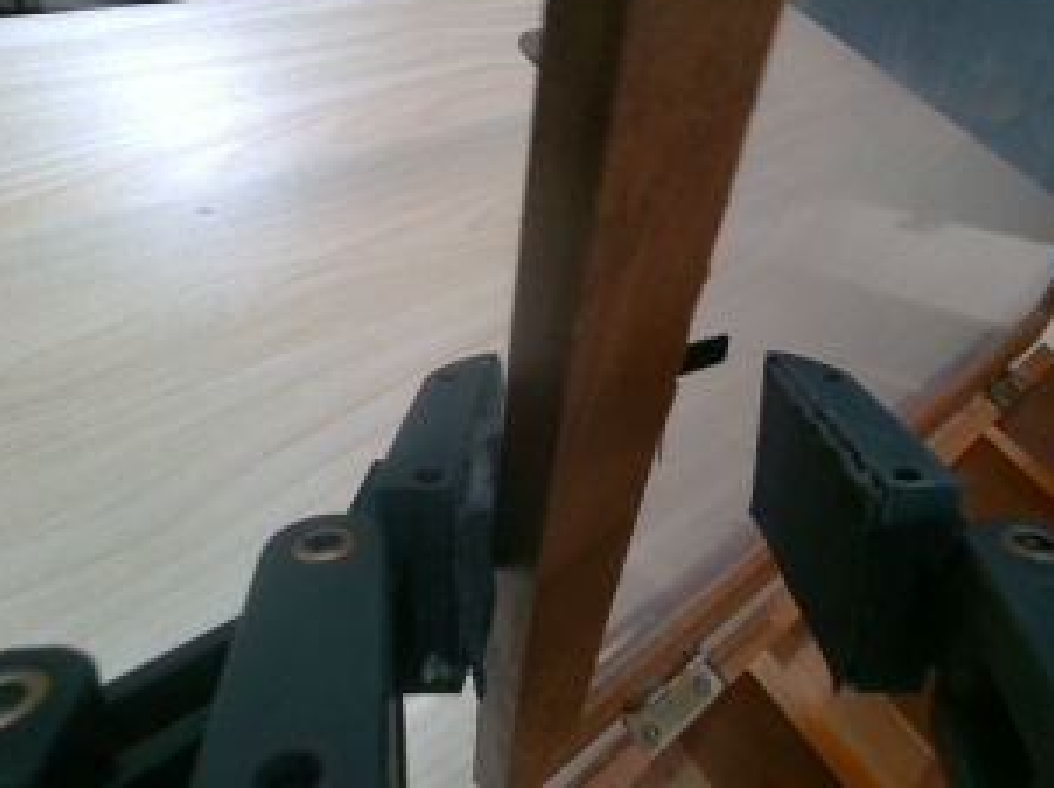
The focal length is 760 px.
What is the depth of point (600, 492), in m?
0.074
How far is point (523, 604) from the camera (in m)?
0.082
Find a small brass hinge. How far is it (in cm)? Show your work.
Pixel: (656, 723)
Endpoints: (635, 744), (709, 669)
Size in the image = √((709 − 635)² + (744 − 669)²) = 105 px
Physical size ≈ 2.3 cm
Distance = focal length × physical size / size in the image = 760 × 2.3 / 105 = 16.6 cm
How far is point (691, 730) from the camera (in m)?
0.160
